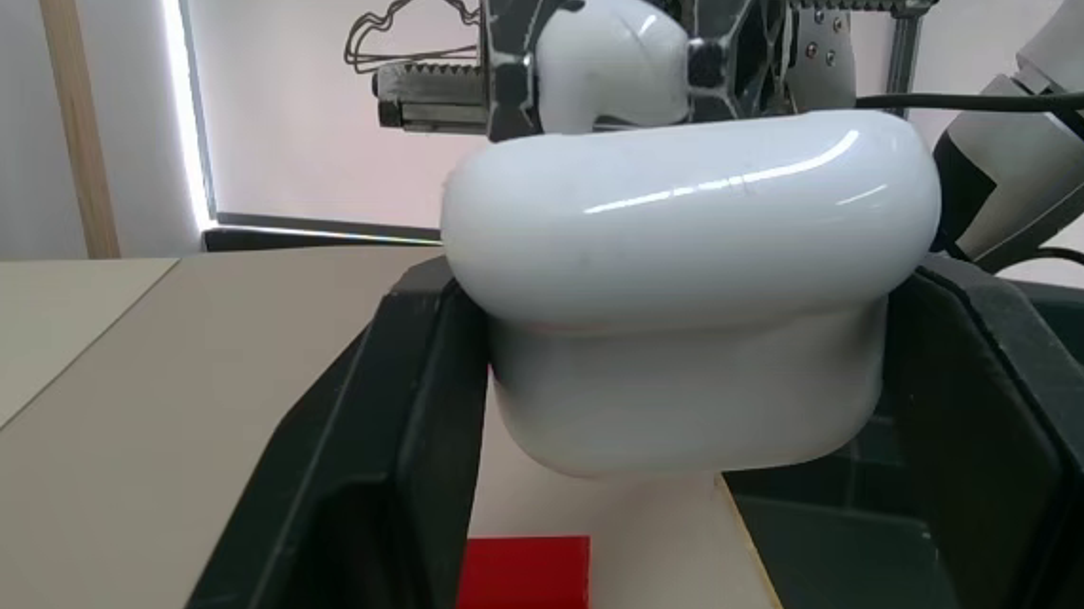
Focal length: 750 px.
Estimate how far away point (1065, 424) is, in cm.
6.3
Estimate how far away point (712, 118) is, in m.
0.11
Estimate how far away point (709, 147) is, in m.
0.08
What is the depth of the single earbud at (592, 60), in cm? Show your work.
Physical span ≈ 2.2 cm
Edges: (534, 63), (687, 57)
Apparent span = √((687 - 534)² + (63 - 57)²) = 153 px
Distance = focal length × physical span / apparent span = 750 × 2.2 / 153 = 10.8 cm
